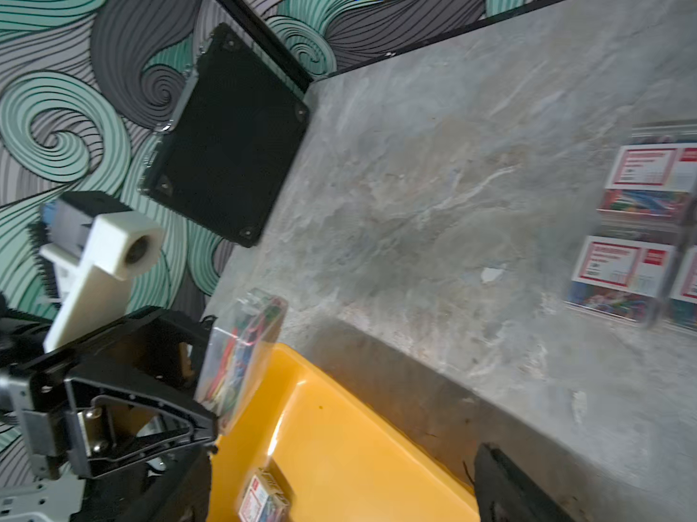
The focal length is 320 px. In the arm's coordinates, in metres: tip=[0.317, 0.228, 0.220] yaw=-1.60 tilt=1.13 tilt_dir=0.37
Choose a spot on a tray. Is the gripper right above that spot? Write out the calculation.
Tray: at (365, 473)
Going straight down, the gripper lands at: (519, 475)
Gap right in the image ~ -0.139 m
Gap up in the image ~ 0.000 m
Image right, in the arm's axes = (cos(yaw), sin(yaw)) = (cos(-1.60), sin(-1.60)) = (-0.029, -1.000)
Image up, in the arm's axes = (-sin(yaw), cos(yaw)) = (1.000, -0.029)
Move = gap right * image right + gap up * image up = -0.139 * (-0.029, -1.000) + 0.000 * (1.000, -0.029) = (0.004, 0.139) m
Goal = tip + move = (0.317, 0.228) + (0.004, 0.139) = (0.321, 0.367) m
Distance to move = sqrt(0.004**2 + 0.139**2) = 0.139 m
Lined up (within 0.02 m)? 0.139 >= 0.02, so no
